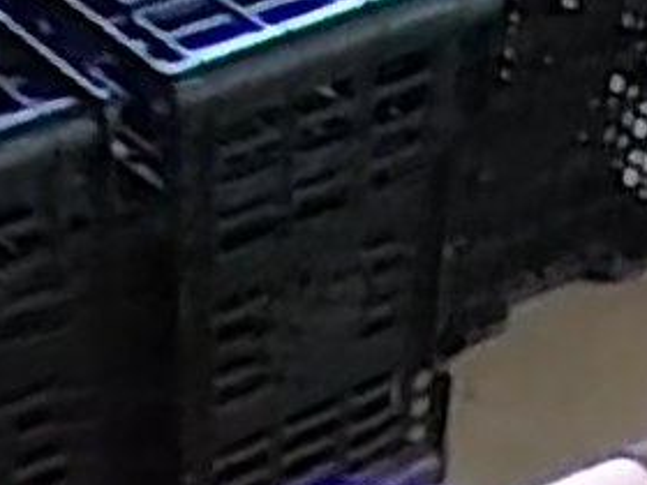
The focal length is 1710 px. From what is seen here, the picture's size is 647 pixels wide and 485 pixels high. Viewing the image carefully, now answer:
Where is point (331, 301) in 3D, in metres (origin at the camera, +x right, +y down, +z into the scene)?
(0.005, 0.039, 1.116)

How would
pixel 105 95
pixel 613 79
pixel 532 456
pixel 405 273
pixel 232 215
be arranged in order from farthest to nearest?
1. pixel 613 79
2. pixel 532 456
3. pixel 405 273
4. pixel 232 215
5. pixel 105 95

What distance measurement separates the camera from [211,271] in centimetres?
100.6

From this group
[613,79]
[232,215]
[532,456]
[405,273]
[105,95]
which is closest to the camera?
[105,95]

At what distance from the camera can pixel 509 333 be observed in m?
1.467

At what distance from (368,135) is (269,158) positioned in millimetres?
83

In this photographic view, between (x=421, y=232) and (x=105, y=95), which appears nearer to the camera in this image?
(x=105, y=95)

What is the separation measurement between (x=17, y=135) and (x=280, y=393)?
12.61 inches

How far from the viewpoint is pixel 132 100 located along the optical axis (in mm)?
913

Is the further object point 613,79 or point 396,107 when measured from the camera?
point 613,79

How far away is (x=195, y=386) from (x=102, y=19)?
0.238 m

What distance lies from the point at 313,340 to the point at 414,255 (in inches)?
4.62

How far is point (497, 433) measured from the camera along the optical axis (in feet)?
4.354

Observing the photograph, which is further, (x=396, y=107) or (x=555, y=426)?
(x=555, y=426)

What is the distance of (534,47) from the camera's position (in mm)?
1521

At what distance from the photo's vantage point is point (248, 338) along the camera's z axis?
106.5 centimetres

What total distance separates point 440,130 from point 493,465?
30.2cm

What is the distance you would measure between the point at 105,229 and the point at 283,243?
0.148 meters

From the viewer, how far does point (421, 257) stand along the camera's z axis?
121.6 cm

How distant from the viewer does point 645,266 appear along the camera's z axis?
1.596 m

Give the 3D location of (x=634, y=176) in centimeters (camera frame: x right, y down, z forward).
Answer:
(28.8, -6.1, 159.9)

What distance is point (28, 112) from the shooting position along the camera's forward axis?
850mm

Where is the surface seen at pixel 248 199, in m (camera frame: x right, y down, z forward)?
(-0.045, -0.026, 1.021)
